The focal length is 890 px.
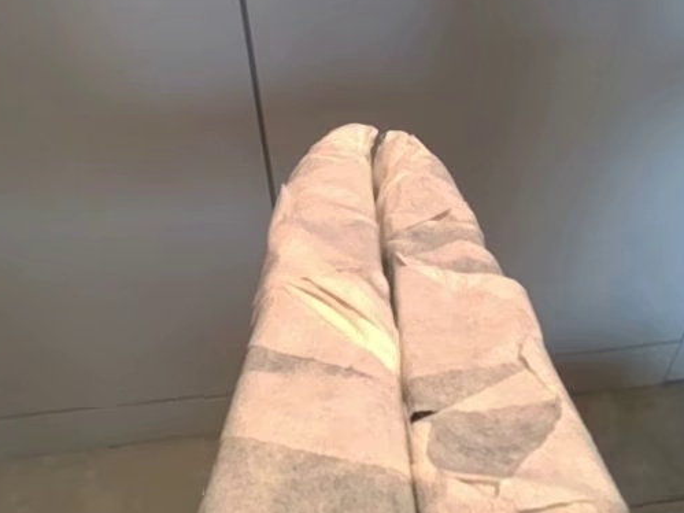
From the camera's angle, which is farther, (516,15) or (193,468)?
(193,468)

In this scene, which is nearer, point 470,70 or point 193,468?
point 470,70

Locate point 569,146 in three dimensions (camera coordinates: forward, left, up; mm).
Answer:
(819, -200, 101)

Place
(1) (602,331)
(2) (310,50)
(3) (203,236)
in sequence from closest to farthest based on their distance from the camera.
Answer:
(2) (310,50) < (3) (203,236) < (1) (602,331)

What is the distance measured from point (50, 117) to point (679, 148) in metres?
0.559

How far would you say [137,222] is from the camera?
80.5cm

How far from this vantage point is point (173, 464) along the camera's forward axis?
1.129m

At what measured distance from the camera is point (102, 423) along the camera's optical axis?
1071mm

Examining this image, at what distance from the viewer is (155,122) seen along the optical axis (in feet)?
2.345

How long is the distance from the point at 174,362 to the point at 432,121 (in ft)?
1.380

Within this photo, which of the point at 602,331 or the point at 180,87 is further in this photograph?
the point at 602,331

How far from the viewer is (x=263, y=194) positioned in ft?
2.614

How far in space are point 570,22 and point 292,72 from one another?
220 millimetres

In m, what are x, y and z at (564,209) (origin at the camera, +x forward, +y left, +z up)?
(0.891, -0.211, 0.048)

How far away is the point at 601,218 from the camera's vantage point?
0.912 metres

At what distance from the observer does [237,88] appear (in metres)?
0.701

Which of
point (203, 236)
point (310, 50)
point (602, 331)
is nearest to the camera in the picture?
point (310, 50)

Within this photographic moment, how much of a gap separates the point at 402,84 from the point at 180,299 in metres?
0.332

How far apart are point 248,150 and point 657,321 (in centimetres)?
57.4

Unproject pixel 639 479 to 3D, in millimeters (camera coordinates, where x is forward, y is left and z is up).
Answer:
(1132, -354, -266)

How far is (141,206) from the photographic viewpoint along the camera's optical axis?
2.587 feet

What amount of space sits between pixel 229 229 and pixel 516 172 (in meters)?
0.269

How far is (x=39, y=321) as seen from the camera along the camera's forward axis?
2.928 ft
